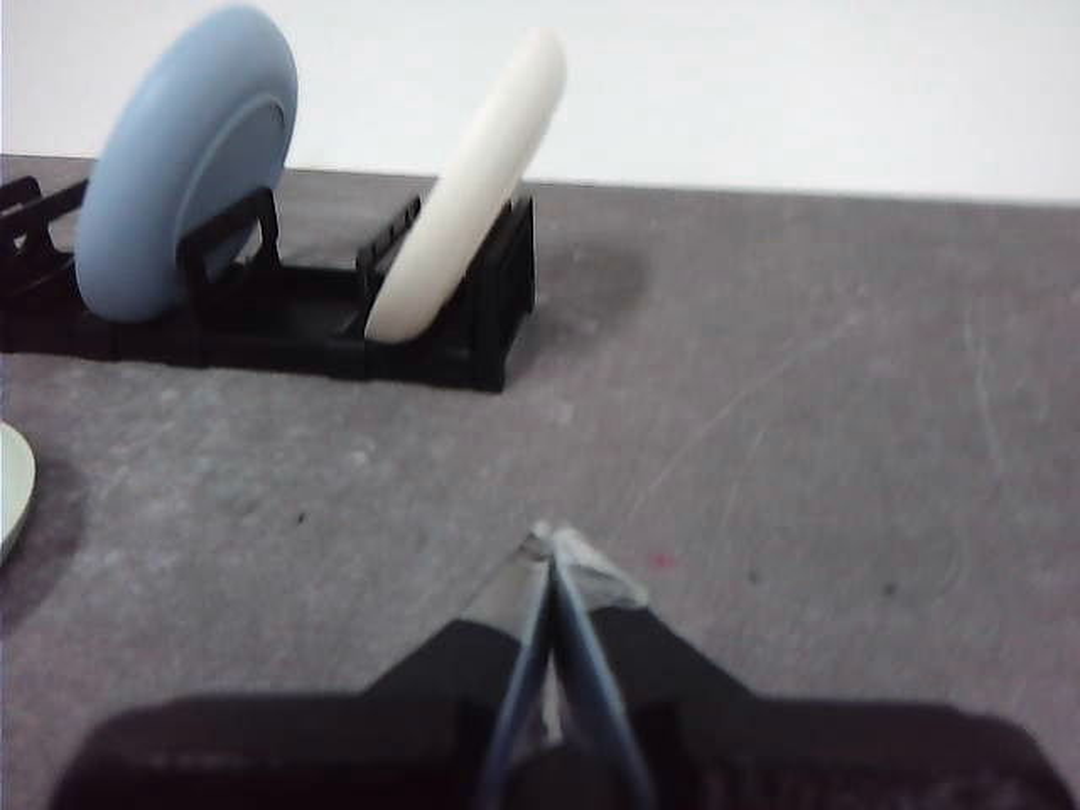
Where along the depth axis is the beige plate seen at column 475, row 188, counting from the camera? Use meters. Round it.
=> Roughly 0.34 meters
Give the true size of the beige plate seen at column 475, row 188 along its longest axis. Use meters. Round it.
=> Roughly 0.17 meters
